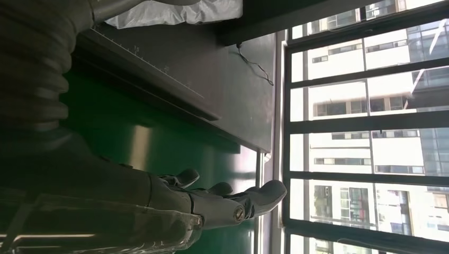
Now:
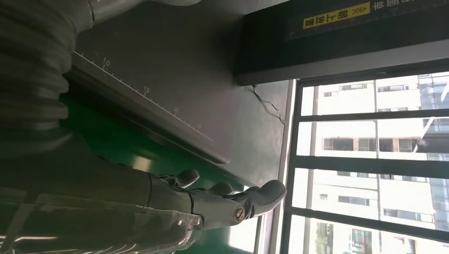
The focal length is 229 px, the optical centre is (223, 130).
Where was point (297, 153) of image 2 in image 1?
[291, 120]
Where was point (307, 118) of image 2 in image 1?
[298, 84]
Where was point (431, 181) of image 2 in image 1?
[422, 135]
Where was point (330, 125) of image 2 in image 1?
[321, 89]
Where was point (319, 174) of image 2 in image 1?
[313, 139]
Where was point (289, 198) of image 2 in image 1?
[287, 163]
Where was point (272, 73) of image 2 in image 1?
[253, 28]
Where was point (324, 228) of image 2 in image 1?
[323, 190]
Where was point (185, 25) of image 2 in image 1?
out of view
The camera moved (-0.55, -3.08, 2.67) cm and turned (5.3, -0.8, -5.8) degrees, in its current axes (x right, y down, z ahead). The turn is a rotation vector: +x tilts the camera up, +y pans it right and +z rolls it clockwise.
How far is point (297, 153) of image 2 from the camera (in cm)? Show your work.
Same point in image 1: (291, 120)
Lens distortion: small
Corrected for the turn = (291, 120) rotated by (-5.3, 0.8, 5.8) degrees = (294, 148)
Disparity in y = 148 − 153 = -5 px, too small to triangulate
Depth by eye ≈ 155.5 cm
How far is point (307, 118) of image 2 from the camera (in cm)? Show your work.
Same point in image 1: (298, 84)
Lens distortion: small
Corrected for the turn = (298, 84) rotated by (-5.3, 0.8, 5.8) degrees = (304, 113)
Disparity in y = 113 − 118 = -5 px, too small to triangulate
Depth by eye ≈ 168.7 cm
